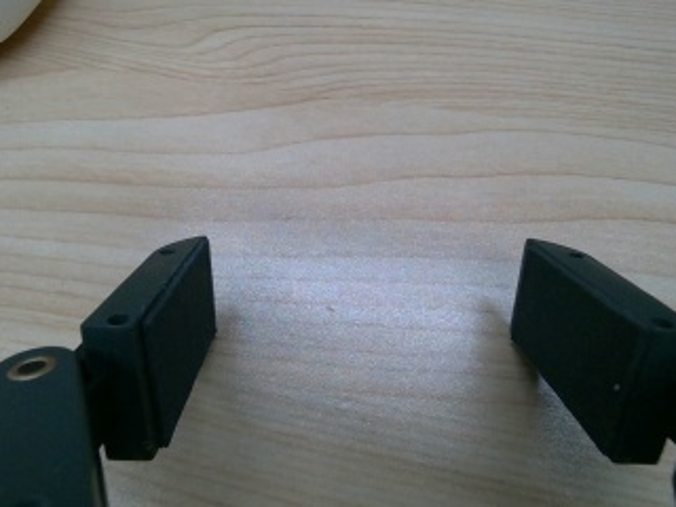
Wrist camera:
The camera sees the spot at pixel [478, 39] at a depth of 181 millimeters.
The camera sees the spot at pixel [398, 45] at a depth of 181 millimeters.
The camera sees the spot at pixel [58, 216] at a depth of 154 millimeters.
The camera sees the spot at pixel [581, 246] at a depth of 144 millimeters.
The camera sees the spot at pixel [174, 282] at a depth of 81 millimeters.
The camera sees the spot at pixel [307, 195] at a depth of 154 millimeters.
